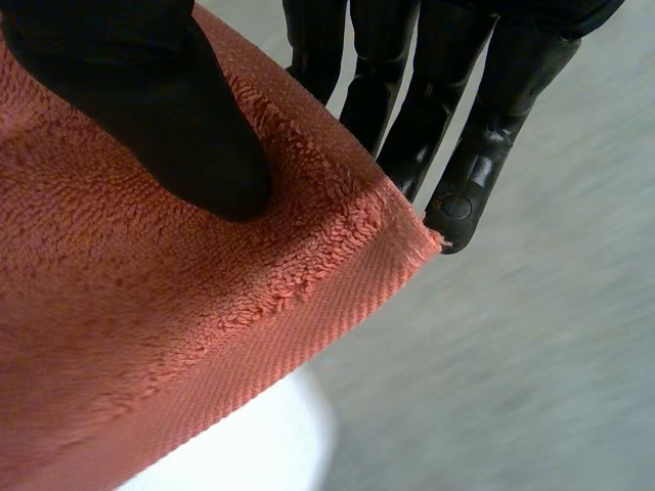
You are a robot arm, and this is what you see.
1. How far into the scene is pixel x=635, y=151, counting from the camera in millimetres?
around 480 mm
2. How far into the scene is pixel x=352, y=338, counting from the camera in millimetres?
around 591 mm
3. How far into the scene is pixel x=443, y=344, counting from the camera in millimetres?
around 564 mm
